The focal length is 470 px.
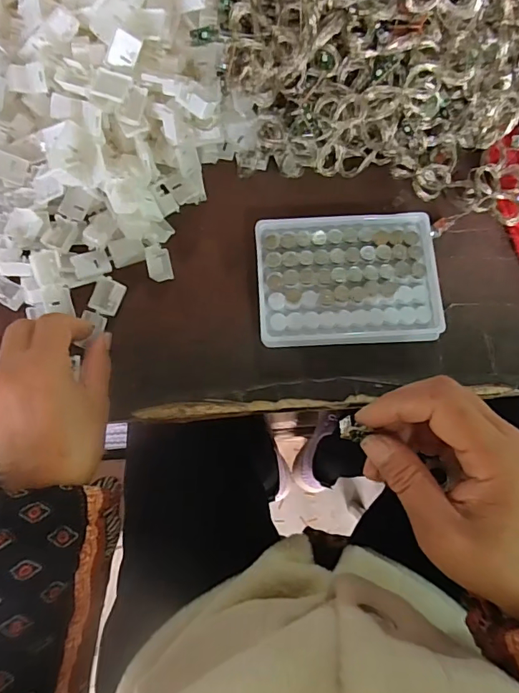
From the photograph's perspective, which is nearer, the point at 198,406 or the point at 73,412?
the point at 73,412

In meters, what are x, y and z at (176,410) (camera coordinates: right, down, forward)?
(-0.060, 0.046, 0.343)

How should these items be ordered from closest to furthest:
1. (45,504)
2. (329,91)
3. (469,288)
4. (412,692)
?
(412,692)
(45,504)
(329,91)
(469,288)

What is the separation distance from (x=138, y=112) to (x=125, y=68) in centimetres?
2.9

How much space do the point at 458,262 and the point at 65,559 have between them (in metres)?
0.342

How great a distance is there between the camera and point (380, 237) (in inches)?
13.75

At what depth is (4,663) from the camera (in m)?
0.252

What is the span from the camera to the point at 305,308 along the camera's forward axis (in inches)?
13.47

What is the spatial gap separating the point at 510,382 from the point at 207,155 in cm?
29.1

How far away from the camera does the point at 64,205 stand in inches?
14.25

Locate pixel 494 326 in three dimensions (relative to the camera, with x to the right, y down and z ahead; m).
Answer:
(0.180, -0.015, 0.361)

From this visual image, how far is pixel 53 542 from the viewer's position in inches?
10.19

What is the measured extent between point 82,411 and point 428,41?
1.078ft

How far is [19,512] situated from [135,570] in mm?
248

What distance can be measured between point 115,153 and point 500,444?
329 millimetres

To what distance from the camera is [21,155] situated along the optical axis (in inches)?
14.07

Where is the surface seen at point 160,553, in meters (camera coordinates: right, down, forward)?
(-0.097, 0.202, 0.464)

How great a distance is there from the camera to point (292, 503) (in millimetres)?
1016

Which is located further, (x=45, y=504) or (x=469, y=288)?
(x=469, y=288)

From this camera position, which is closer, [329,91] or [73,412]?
[73,412]

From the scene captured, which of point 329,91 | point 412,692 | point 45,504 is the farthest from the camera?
point 329,91

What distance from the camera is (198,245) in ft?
1.238

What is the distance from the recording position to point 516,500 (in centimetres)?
21.9
